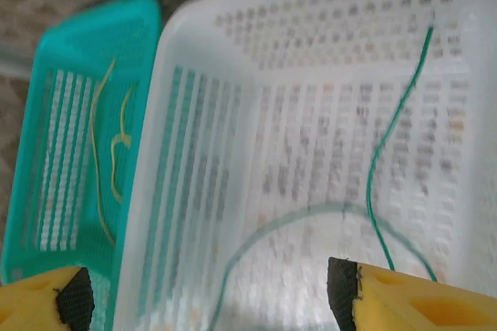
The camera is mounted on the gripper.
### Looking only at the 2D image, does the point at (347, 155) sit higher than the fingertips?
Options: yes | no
yes

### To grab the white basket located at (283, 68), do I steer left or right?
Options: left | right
right

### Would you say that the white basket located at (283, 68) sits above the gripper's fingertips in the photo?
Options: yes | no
yes

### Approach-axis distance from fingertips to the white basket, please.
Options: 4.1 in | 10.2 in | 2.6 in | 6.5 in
10.2 in

